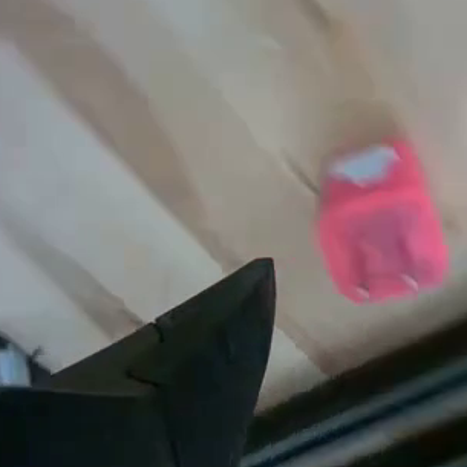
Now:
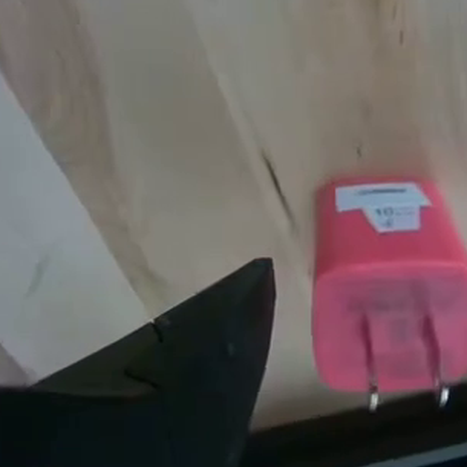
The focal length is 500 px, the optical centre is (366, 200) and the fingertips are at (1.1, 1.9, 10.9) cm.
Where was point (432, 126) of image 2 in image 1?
[393, 101]
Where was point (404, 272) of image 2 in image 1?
[372, 206]
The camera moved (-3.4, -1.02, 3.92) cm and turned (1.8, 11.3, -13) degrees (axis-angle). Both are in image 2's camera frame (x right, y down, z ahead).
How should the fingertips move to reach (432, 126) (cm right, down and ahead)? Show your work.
Match in image 1: (393, 101)
Lens distortion: small
Without the rotation = (393, 101) rotated by (-1.8, -11.3, 13) degrees = (315, 114)
Shift in x = 315 - 432 = -117 px
Pixels from centre = 315 - 366 = -51 px
Depth = (focal length * move right - pixels from centre * move ahead) / shift = (500 * (-3.4) - (-51) * 3.92) / (-117) = (-1700 - (-199.92)) / (-117) = -1500.08 / (-117) = 12.8 cm
Right of the camera = (x - centre x) * depth / focal length = (432 - 366) * 12.8 / 500 = 1.7 cm
Down from the camera = (y - centre y) * depth / focal length = (126 - 200) * 12.8 / 500 = -1.9 cm
Offset = (right, down, depth) - fingertips = (1.7, -1.9, 12.8) - (1.1, 1.9, 10.9) = (0.6, -3.8, 1.9) cm
Is that point where the fingertips would close? no
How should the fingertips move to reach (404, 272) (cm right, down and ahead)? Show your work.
Match in image 1: (372, 206)
Lens distortion: small
Without the rotation = (372, 206) rotated by (-1.8, -11.3, 13) degrees = (270, 212)
Shift in x = 270 - 404 = -134 px
Pixels from centre = 270 - 366 = -96 px
Depth = (focal length * move right - pixels from centre * move ahead) / shift = (500 * (-3.4) - (-96) * 3.92) / (-134) = (-1700 - (-376.32)) / (-134) = -1323.68 / (-134) = 9.9 cm
Right of the camera = (x - centre x) * depth / focal length = (404 - 366) * 9.9 / 500 = 0.8 cm
Down from the camera = (y - centre y) * depth / focal length = (272 - 200) * 9.9 / 500 = 1.4 cm
Offset = (right, down, depth) - fingertips = (0.8, 1.4, 9.9) - (1.1, 1.9, 10.9) = (-0.3, -0.5, -1.0) cm
Is that point where the fingertips would close? yes
